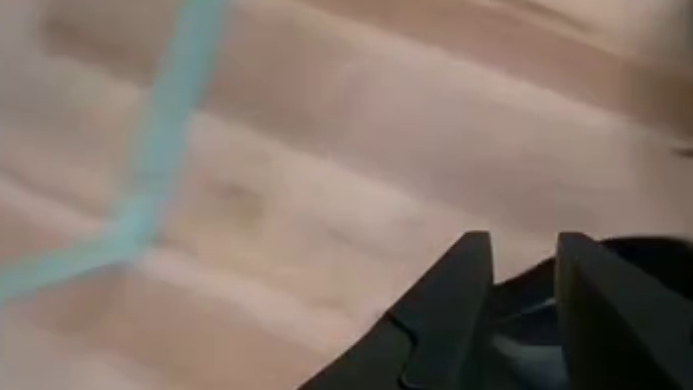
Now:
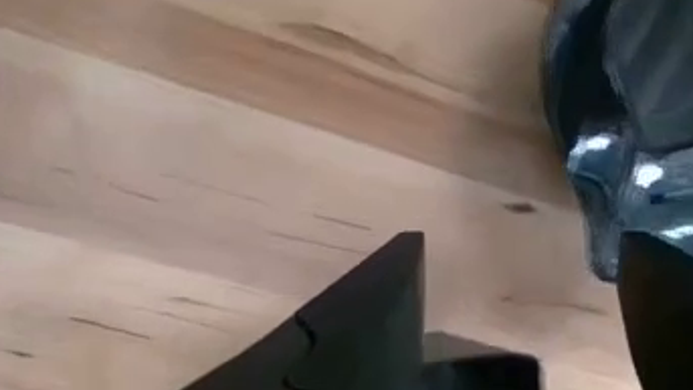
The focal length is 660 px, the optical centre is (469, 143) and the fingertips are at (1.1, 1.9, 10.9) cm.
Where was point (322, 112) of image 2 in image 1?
[524, 65]
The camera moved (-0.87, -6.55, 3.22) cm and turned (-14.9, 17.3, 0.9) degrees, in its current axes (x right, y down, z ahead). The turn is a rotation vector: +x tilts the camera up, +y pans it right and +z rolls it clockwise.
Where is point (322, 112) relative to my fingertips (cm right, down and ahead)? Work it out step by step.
In image 1: (524, 65)
Lens distortion: small
Without the rotation = (524, 65) rotated by (14.9, -17.3, -0.9) degrees = (315, -123)
Parallax in y = -123 - 112 = -235 px
Pixels from centre = -123 - 143 = -266 px
Depth = (focal length * move down - pixels from centre * move ahead) / parallax = (660 * (-6.55) - (-266) * 3.22) / (-235) = (-4323 - (-856.52)) / (-235) = -3466.48 / (-235) = 14.8 cm
Right of the camera = (x - centre x) * depth / focal length = (322 - 469) * 14.8 / 660 = -3.3 cm
Down from the camera = (y - centre y) * depth / focal length = (112 - 143) * 14.8 / 660 = -0.7 cm
From the fingertips = (right, down, depth) - fingertips = (-3.3, -0.7, 14.8) - (1.1, 1.9, 10.9) = (-4.4, -2.6, 3.9) cm
Would closing now pinch that exact spot? no
